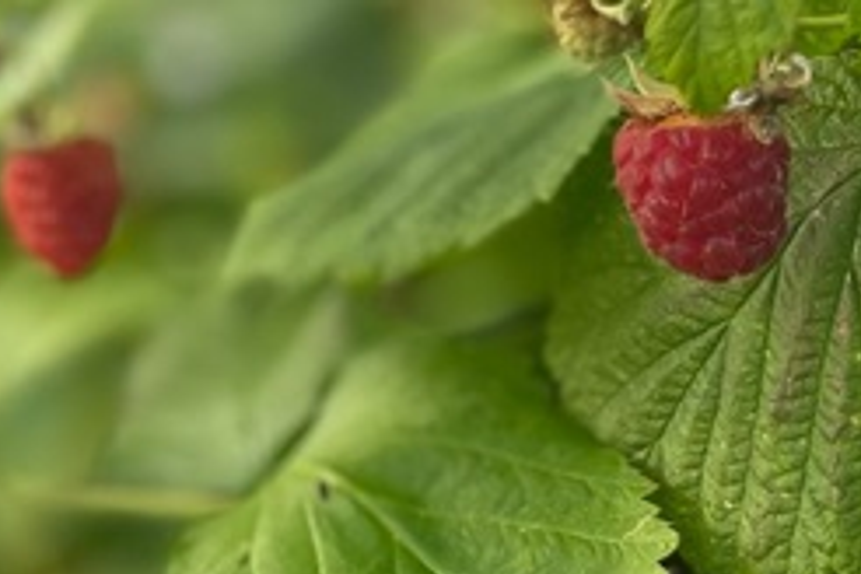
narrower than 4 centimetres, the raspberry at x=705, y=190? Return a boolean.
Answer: True
